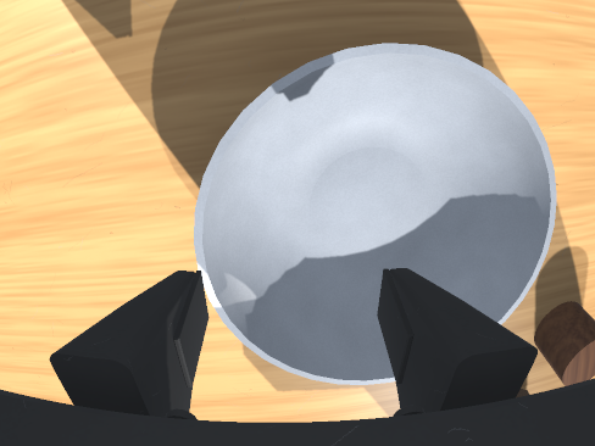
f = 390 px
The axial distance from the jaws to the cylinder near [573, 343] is 0.040 metres.
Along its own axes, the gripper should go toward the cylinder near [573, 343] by 0.158 metres right and 0.078 metres down.
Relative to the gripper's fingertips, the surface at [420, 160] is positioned 0.054 metres right, 0.017 metres up and 0.067 metres forward.
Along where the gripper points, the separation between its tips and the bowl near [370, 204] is 0.067 metres.
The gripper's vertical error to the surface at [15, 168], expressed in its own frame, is 0.020 metres up.
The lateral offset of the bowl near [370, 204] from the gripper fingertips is 0.034 metres right.
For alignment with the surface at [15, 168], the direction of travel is left.
